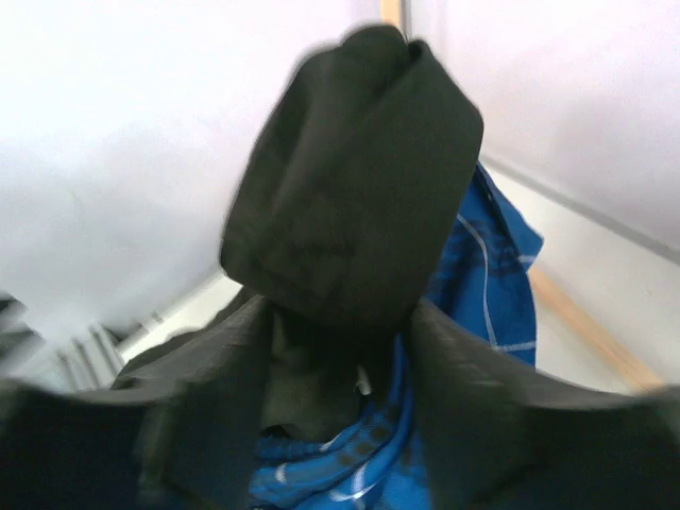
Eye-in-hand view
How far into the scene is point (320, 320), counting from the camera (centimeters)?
13.1 cm
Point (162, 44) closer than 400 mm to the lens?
No
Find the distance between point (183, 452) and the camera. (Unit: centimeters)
6.7 cm
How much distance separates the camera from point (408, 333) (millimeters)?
136 mm
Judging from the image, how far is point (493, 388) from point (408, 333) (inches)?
2.6 in
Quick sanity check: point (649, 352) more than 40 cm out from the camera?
Yes
